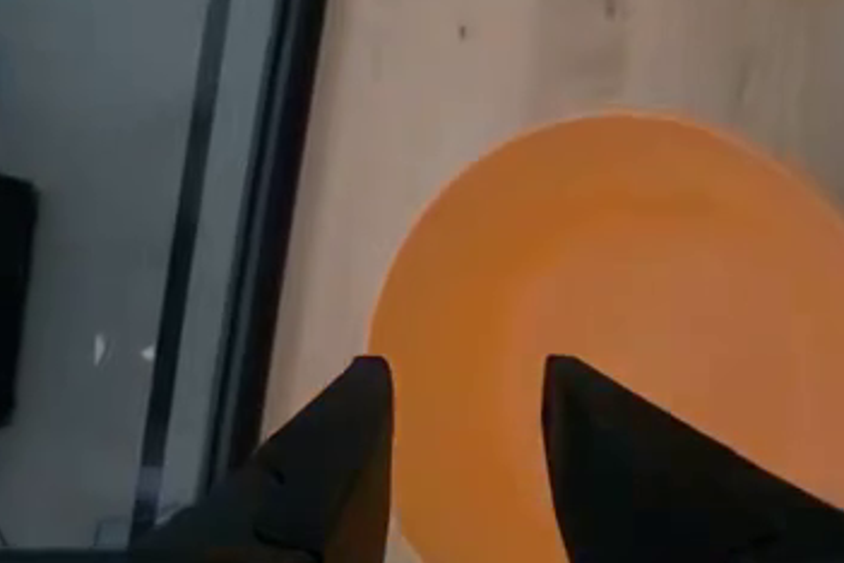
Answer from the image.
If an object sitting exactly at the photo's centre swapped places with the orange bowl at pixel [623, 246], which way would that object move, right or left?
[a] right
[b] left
[a]
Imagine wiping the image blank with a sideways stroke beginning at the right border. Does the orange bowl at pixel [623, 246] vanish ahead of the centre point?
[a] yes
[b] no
[a]
